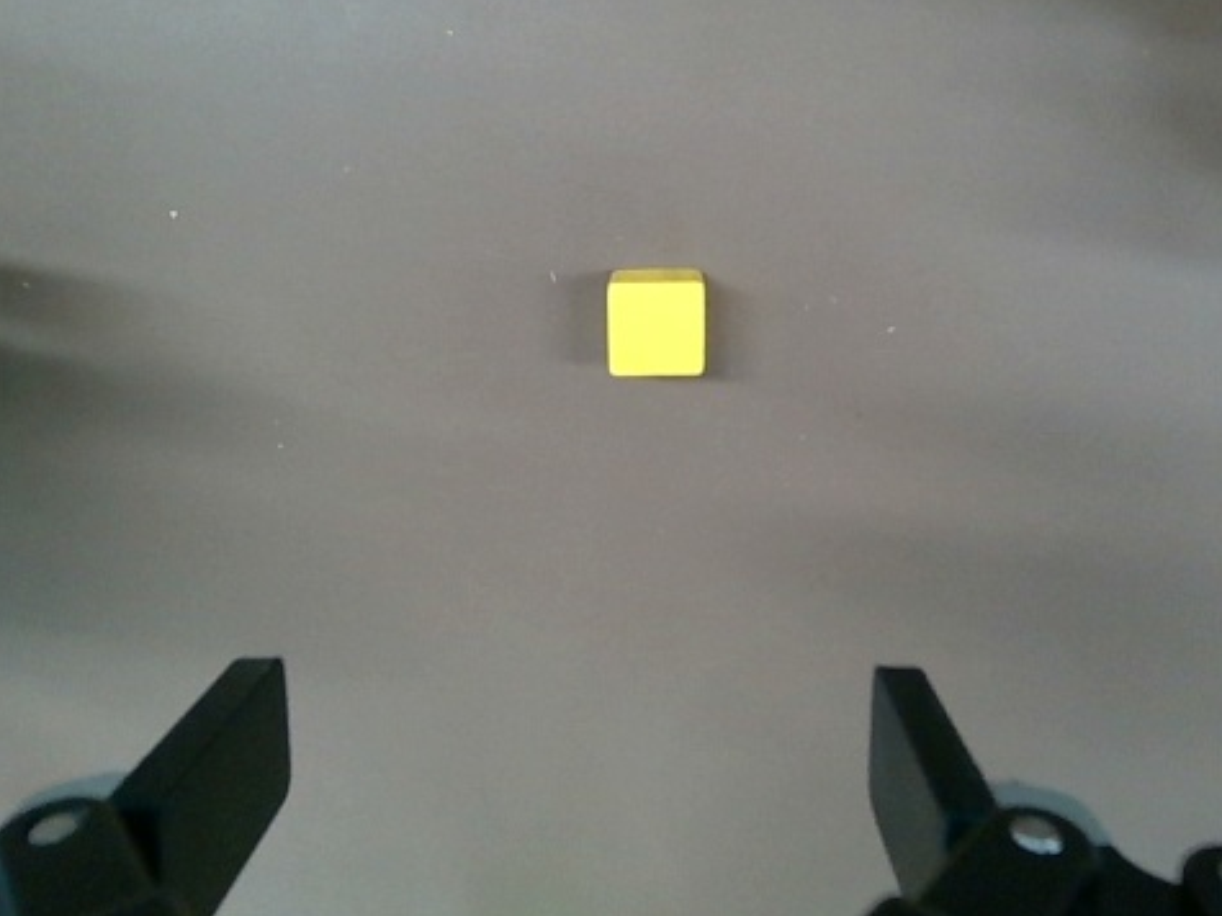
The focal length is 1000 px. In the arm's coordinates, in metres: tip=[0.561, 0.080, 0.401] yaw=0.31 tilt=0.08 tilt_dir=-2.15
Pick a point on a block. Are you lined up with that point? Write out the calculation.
Block: pixel (657, 325)
Spot straight below the gripper: (671, 327)
Offset right in the image: about -0.008 m
Offset up in the image: about 0.001 m
Image right, in the arm's axes = (cos(yaw), sin(yaw)) = (cos(0.31), sin(0.31)) = (0.952, 0.305)
Image up, in the arm's axes = (-sin(yaw), cos(yaw)) = (-0.305, 0.952)
Move = offset right * image right + offset up * image up = -0.008 * (0.952, 0.305) + 0.001 * (-0.305, 0.952) = (-0.008, -0.001) m
New position = tip + move = (0.561, 0.080) + (-0.008, -0.001) = (0.553, 0.079) m
Length of the move = sqrt((-0.008)^2 + (-0.001)^2) = 0.008 m
Lined up (within 0.02 m)? 0.008 < 0.02, so yes
